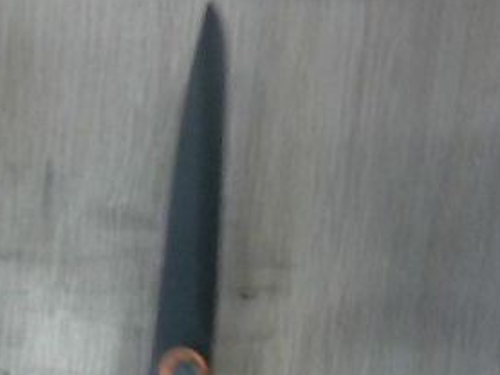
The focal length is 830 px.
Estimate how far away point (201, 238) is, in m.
0.196
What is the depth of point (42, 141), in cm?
19.6
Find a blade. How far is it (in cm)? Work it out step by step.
Position in the image: (188, 289)
Endpoints: (183, 344), (216, 10)
Span in the image = √((216 - 183)² + (344 - 10)²) = 336 px
Physical span ≈ 7.9 cm
Depth = focal length × physical span / span in the image = 830 × 7.9 / 336 = 19.5 cm
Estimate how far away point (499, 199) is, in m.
0.207
